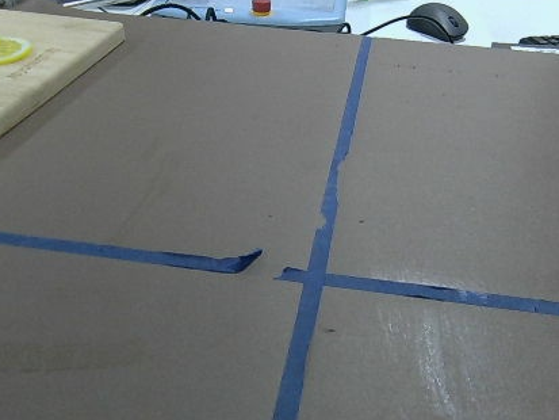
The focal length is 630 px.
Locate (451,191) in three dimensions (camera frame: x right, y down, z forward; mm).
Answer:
(113, -12, 406)

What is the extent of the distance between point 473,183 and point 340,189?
0.300 ft

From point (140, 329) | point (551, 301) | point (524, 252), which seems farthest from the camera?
point (524, 252)

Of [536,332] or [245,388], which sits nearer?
[245,388]

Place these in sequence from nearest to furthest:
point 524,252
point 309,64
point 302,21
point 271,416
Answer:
point 271,416
point 524,252
point 309,64
point 302,21

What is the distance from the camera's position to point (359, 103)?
20.37 inches

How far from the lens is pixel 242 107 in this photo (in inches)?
19.81

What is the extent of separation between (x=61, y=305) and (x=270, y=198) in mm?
142

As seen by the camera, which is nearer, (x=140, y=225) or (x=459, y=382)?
(x=459, y=382)

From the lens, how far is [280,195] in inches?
15.66

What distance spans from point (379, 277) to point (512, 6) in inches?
38.72

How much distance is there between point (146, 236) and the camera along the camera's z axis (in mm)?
359

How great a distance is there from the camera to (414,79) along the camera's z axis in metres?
0.565

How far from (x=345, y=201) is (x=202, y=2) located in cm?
69.5

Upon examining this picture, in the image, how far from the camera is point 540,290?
1.071ft

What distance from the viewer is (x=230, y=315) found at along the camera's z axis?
306mm

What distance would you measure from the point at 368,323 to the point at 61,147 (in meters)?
0.258

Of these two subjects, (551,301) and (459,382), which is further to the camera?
(551,301)

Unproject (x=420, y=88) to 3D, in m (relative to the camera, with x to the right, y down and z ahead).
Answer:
(0.124, -0.107, 0.548)

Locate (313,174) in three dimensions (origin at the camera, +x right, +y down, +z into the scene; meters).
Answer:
(0.023, -0.024, 0.421)

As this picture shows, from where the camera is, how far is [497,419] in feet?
0.844

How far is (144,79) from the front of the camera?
54.6 centimetres

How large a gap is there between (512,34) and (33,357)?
0.937 meters
